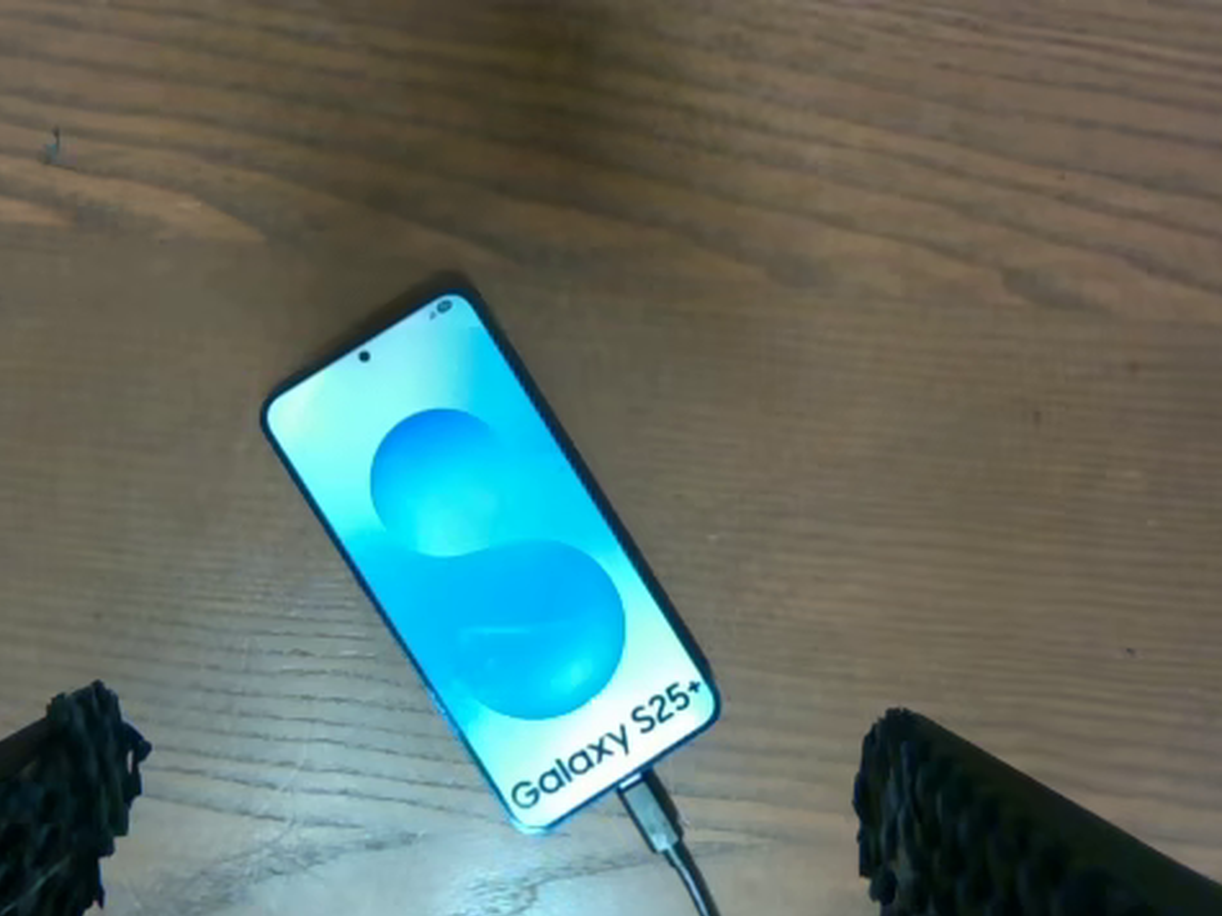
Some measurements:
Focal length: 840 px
The estimate for the length of the phone @ 428,454 is 0.156 meters.
The camera's distance to the phone @ 428,454 comes out to 0.251 meters.
The phone @ 428,454 is approximately 0.073 meters in width.
